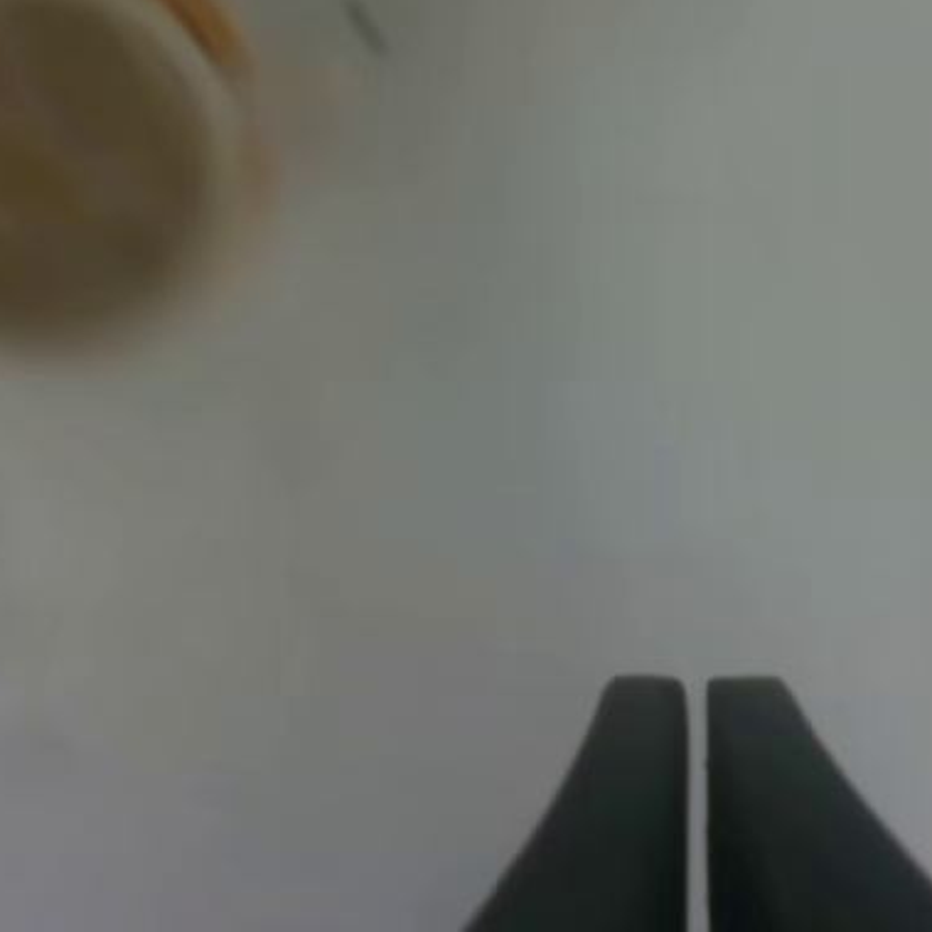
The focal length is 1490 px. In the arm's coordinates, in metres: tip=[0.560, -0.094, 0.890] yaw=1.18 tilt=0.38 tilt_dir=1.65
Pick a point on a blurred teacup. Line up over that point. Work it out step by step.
Blurred teacup: pixel (43, 156)
Where the gripper would land: (389, 327)
Gap right in the image ≈ -0.055 m
Gap up in the image ≈ 0.034 m
Image right, in the arm's axes = (cos(yaw), sin(yaw)) = (cos(1.18), sin(1.18)) = (0.381, 0.925)
Image up, in the arm's axes = (-sin(yaw), cos(yaw)) = (-0.925, 0.381)
Move = gap right × image right + gap up × image up = -0.055 × (0.381, 0.925) + 0.034 × (-0.925, 0.381) = (-0.052, -0.038) m
Target = tip + move = (0.560, -0.094) + (-0.052, -0.038) = (0.508, -0.132) m
Distance to move = √((-0.052)² + (-0.038)²) = 0.064 m
Lined up before moving (within 0.02 m)? 0.064 ≥ 0.02, so no
